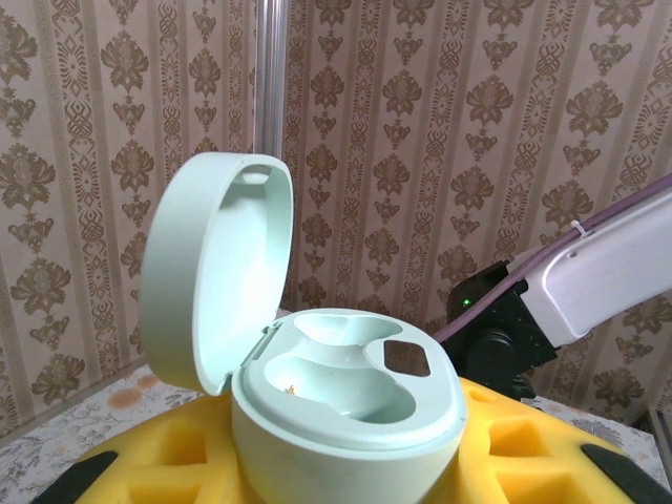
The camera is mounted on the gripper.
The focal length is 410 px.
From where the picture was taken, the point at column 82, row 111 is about 19.6 inches away.
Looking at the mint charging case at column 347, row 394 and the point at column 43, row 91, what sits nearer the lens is the mint charging case at column 347, row 394.
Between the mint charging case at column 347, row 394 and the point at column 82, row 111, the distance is 22.3 inches.
